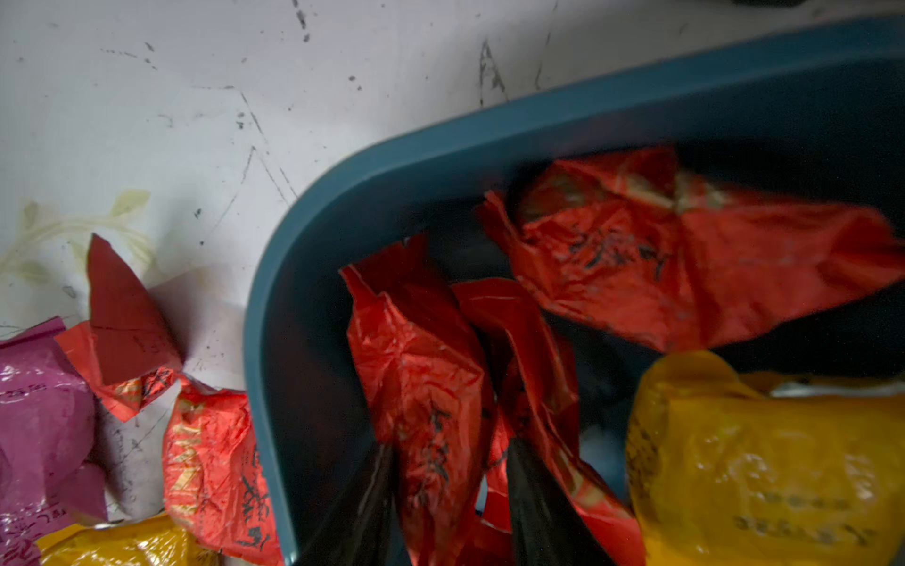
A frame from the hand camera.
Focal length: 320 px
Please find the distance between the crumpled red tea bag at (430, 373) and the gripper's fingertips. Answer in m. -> 0.027
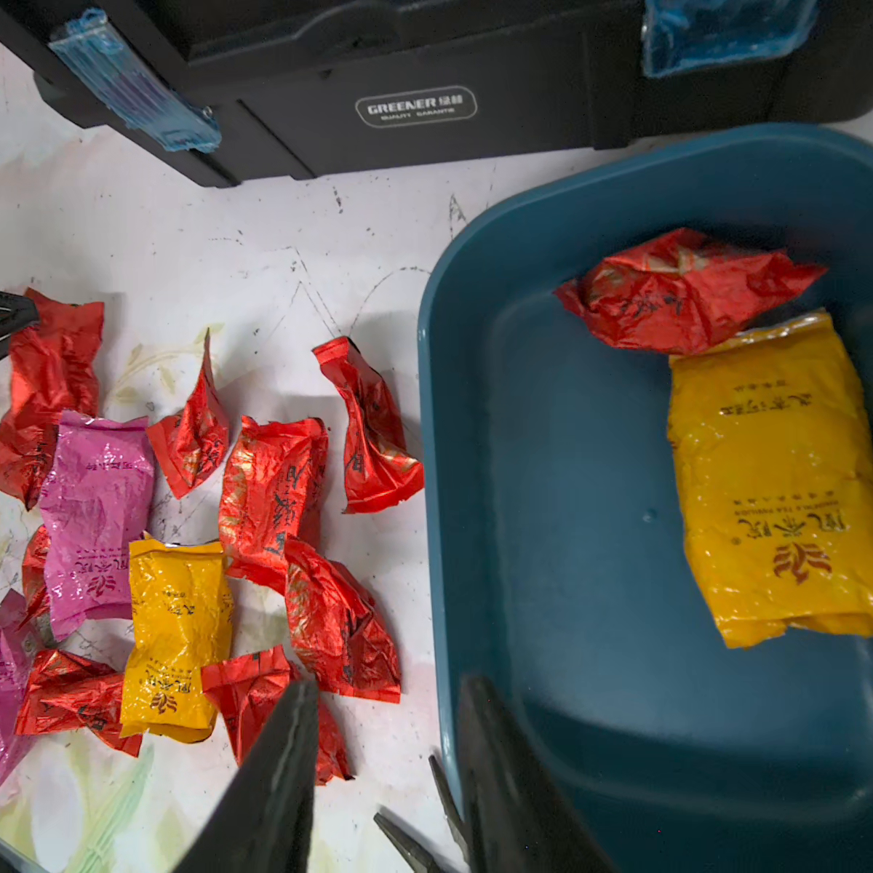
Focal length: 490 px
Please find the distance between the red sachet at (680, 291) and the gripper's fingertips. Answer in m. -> 0.178
